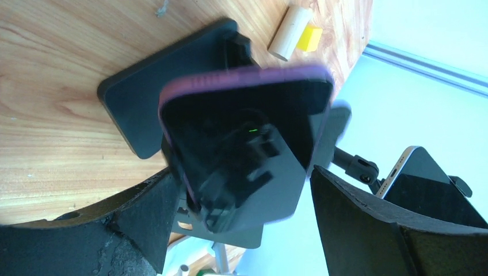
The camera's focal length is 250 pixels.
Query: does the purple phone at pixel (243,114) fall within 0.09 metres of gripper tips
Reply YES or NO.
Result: YES
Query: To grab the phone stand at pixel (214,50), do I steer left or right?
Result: Going by the photo, left.
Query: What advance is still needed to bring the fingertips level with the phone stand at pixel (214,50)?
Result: About 9.2 centimetres, forward only.
